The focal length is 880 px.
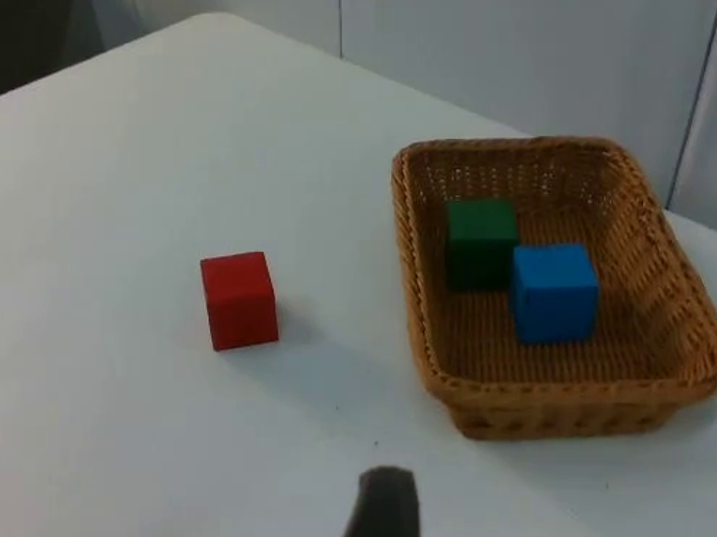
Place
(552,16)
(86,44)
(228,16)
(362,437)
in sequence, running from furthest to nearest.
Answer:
1. (86,44)
2. (228,16)
3. (552,16)
4. (362,437)

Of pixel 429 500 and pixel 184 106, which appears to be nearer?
pixel 429 500

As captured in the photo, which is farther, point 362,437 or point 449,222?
point 449,222

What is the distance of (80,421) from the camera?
591 millimetres

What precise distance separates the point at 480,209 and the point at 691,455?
229 millimetres

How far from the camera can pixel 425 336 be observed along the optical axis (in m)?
0.561

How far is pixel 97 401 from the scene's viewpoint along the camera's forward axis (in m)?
0.605

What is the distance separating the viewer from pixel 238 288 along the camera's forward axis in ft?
2.034

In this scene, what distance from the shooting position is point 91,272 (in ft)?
2.343

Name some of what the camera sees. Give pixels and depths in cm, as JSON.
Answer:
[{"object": "basket", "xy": [565, 401], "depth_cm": 51.8}, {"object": "red cube", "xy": [238, 300], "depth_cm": 61.6}]

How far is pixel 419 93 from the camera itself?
0.941 m

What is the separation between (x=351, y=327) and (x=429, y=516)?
0.568 feet

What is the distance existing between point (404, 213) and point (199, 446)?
0.753ft

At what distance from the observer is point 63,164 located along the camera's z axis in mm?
840

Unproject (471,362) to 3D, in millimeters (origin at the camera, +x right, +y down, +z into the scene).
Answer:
(79, 66, 617)

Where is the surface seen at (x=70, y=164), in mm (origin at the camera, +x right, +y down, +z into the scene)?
(-273, -99, 840)

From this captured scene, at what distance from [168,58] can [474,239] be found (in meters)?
0.520

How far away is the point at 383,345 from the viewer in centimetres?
64.8
